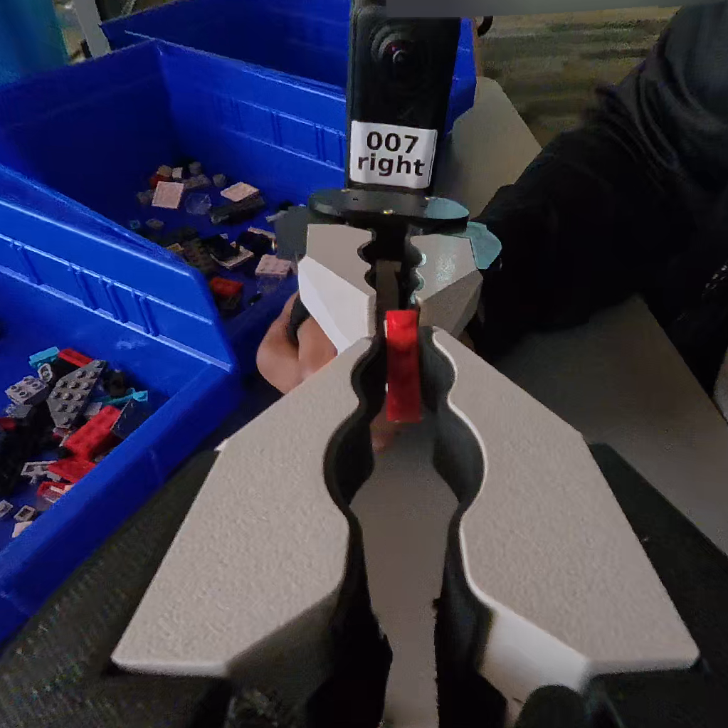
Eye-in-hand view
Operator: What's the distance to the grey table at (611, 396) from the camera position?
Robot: About 35.2 centimeters.
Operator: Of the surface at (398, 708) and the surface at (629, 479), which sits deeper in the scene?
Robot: The surface at (398, 708).
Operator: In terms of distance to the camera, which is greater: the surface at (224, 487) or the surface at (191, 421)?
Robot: The surface at (191, 421).
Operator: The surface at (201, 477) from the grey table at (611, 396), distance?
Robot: About 31.9 centimeters.
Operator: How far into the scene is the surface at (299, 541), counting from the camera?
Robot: About 7.8 centimeters.
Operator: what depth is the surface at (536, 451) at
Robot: About 9.2 centimeters.
